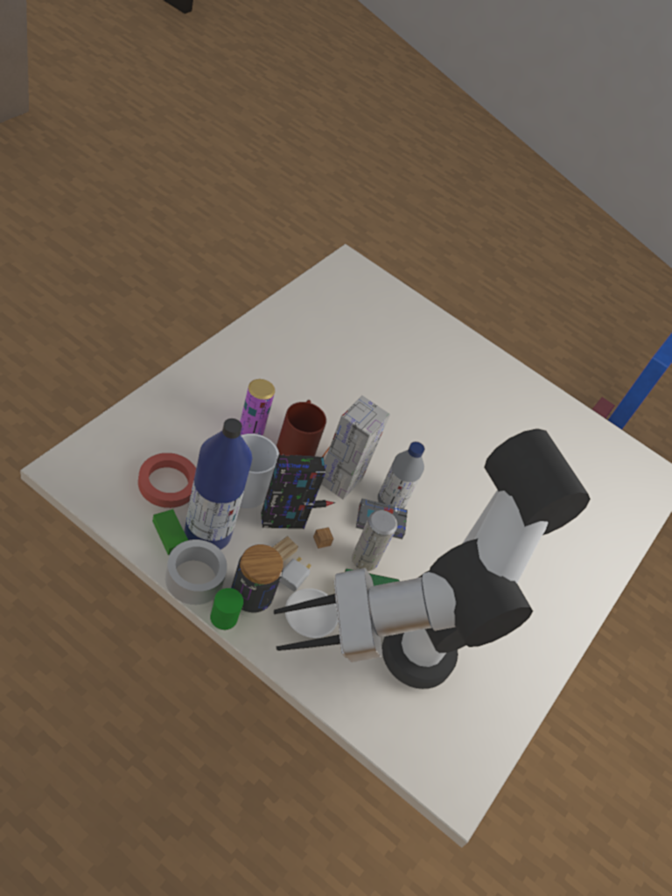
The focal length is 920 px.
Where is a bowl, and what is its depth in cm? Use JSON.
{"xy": [313, 617], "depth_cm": 163.0}
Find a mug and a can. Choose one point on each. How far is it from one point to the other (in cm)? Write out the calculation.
Mug: at (304, 422), depth ≈ 184.8 cm
Can: at (256, 407), depth ≈ 177.1 cm
Difference in the image plane ≈ 9.4 cm
Depth difference = 184.8 - 177.1 = 7.7 cm
Distance = √(difference in the image plane² + depth difference²) = √(9.4² + 7.7²) = 12.2 cm
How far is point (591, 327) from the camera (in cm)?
361.5
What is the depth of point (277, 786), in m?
2.21
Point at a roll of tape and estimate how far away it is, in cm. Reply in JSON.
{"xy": [160, 495], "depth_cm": 169.0}
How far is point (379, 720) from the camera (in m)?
1.54
